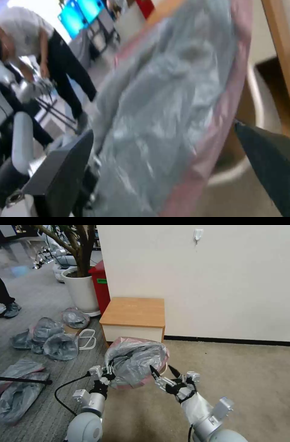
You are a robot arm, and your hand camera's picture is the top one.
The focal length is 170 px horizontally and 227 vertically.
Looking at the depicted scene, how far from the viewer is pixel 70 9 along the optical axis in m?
4.57

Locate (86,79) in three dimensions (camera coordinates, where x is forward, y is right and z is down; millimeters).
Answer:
(2120, -697, -261)

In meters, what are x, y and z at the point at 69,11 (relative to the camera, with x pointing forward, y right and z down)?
(4.575, -1.946, -1.894)

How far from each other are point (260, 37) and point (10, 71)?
145.8cm

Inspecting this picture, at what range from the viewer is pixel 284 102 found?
1.806 ft

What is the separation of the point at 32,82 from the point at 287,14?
1462 millimetres

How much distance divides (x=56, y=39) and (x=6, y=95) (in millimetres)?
677

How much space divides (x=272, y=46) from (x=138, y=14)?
883mm

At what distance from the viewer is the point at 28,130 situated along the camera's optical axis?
1.27m

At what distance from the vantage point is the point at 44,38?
5.534ft

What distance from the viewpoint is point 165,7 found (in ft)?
2.29

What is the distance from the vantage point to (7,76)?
1203mm

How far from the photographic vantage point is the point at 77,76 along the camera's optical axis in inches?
80.83

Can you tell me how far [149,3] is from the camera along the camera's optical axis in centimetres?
95.0

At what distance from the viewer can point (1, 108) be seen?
4.188 feet

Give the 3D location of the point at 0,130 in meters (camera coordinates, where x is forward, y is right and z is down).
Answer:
(1.287, -1.055, 0.120)
